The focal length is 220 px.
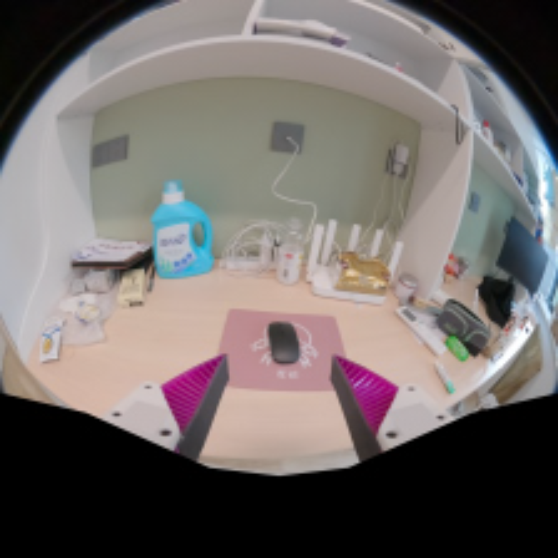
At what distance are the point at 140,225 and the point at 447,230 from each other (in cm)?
97.7

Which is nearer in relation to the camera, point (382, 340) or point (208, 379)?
point (208, 379)

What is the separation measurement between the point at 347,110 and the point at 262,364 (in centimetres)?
72.2

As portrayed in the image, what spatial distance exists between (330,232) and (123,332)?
2.036ft

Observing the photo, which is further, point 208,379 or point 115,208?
point 115,208

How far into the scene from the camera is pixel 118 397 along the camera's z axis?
0.864 feet

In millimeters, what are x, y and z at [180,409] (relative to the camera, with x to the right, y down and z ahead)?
(-49, 66, 86)

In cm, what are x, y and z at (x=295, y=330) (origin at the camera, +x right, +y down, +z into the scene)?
(3.4, 11.0, 45.4)

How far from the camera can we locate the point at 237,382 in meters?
0.353

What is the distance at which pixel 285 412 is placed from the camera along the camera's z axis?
31.3 cm

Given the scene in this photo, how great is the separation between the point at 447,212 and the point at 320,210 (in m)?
0.411

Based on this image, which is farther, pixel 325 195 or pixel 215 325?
pixel 325 195

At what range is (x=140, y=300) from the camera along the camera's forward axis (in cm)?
46.9

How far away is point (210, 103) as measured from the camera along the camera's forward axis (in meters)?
0.449

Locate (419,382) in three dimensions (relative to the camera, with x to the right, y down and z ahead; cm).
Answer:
(30.8, 22.8, 36.2)

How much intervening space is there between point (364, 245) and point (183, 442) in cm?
76.7

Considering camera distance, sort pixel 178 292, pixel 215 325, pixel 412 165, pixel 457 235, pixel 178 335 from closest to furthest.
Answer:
pixel 178 335, pixel 215 325, pixel 178 292, pixel 412 165, pixel 457 235

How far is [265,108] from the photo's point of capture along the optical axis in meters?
0.479

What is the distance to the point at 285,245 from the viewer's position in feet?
1.891

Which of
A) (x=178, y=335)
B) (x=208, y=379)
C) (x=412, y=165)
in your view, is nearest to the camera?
(x=208, y=379)

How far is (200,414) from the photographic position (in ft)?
0.281

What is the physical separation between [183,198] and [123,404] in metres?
0.554

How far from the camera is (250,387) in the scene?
348mm
